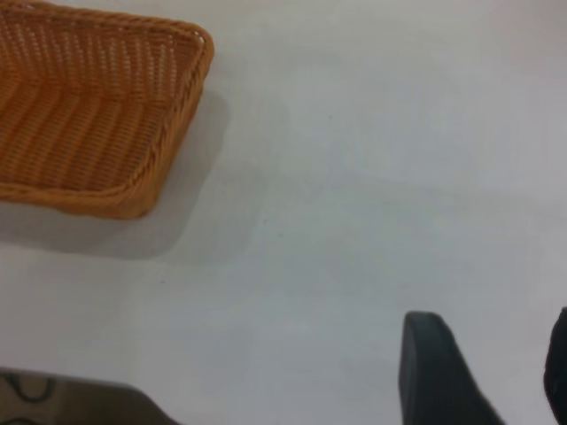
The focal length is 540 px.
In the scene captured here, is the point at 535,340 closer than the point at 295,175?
Yes

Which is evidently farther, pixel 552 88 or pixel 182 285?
pixel 552 88

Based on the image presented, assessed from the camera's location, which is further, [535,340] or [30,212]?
[30,212]

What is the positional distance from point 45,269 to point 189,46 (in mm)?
232

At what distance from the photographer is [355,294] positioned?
0.443 meters

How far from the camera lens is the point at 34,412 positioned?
40.7 cm

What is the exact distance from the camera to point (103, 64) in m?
0.527

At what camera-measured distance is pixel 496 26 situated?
0.595 metres

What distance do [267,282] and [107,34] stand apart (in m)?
0.276

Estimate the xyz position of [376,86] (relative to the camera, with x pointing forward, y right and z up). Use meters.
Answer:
(0.558, 0.100, 0.135)

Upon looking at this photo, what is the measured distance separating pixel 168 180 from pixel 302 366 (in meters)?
0.213

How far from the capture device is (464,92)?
0.549 meters

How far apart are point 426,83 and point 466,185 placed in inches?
5.01

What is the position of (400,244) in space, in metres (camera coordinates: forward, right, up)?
(0.465, 0.105, -0.024)

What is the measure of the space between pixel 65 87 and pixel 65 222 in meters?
0.155

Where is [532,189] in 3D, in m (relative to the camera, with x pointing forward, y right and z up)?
(0.489, 0.228, 0.025)

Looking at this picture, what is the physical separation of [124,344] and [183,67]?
0.831 ft

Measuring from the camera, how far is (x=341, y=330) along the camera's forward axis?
0.429m

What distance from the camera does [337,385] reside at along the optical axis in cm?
40.7

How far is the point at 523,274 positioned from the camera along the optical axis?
1.469 feet

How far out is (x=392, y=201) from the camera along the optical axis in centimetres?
48.7
